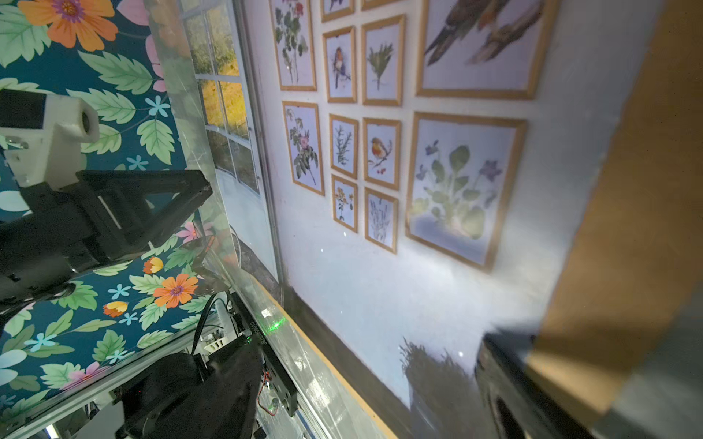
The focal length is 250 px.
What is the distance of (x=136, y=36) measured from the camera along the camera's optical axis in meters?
0.382

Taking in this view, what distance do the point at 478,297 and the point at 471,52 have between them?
0.253ft

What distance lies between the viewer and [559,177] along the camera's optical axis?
0.065 meters

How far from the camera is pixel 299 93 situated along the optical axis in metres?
0.134

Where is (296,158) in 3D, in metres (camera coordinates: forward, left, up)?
(0.156, 0.045, 0.032)

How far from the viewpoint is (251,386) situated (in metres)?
0.086

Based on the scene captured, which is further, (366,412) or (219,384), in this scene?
(366,412)

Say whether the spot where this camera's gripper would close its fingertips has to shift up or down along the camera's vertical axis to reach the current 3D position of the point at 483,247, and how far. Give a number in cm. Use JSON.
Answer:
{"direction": "up", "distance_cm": 3.9}

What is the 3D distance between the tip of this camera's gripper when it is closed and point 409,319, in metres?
0.036

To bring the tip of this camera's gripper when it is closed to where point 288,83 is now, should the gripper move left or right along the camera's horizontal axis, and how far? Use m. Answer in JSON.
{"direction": "left", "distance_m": 0.044}

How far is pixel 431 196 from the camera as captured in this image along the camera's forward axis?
0.094m

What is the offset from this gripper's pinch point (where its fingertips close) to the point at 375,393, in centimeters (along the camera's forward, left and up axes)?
(7.5, -0.6, -6.7)

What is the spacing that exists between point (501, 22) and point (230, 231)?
1.153 ft

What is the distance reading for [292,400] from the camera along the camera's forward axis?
0.331 metres

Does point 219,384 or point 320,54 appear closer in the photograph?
point 219,384

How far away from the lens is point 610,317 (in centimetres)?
6.6

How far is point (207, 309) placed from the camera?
396 millimetres

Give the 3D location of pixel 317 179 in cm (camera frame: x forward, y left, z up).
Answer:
(14.5, 2.9, 1.8)

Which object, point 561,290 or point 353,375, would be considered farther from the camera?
point 353,375

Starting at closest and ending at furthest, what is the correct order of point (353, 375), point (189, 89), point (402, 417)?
point (402, 417)
point (353, 375)
point (189, 89)

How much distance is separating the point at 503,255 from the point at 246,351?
9.2 cm

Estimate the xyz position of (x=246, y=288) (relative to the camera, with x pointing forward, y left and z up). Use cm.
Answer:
(36.8, 18.1, -10.7)

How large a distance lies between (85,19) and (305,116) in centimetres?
46.6

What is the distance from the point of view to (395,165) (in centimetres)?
10.2

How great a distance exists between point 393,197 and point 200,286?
2.335 ft

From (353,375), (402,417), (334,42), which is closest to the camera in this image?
(334,42)

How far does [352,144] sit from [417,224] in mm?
46
